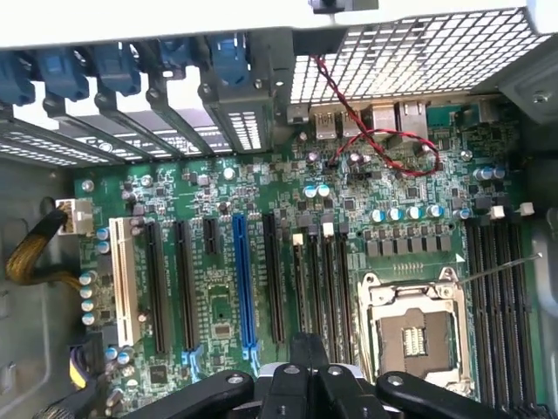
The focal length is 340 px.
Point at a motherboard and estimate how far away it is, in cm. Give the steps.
Location: (215, 257)
Opposite edges: (82, 274), (529, 251)
Size in the image = √((529 - 82)² + (274 - 251)²) = 448 px
Physical size ≈ 31.5 cm
Depth = focal length · physical size / size in the image = 340 · 31.5 / 448 = 23.9 cm
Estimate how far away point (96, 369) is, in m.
0.226
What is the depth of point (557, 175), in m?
0.217
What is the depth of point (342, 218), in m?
0.242
